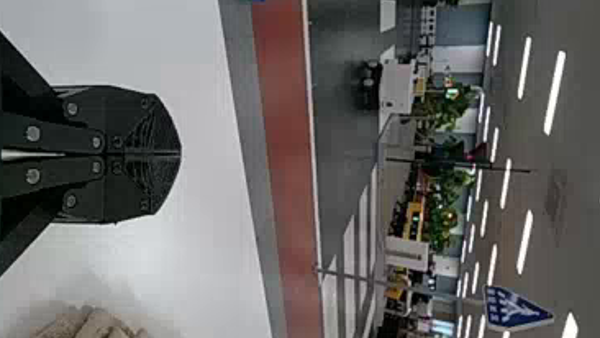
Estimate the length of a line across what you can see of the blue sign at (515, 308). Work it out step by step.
Actual size ~ 40.6 cm
Opposite edges: (486, 308), (540, 308)
Size in pixels = 540 - 486 = 54 px
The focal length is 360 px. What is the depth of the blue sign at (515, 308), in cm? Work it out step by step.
Distance from the camera = focal length * actual size / size in pixels = 360 * 40.6 / 54 = 270.7 cm
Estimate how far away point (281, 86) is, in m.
2.58
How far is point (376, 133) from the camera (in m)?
6.49
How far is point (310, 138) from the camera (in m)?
3.24
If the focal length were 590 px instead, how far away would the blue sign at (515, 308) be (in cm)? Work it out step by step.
Distance from the camera = focal length * actual size / size in pixels = 590 * 40.6 / 54 = 443.6 cm
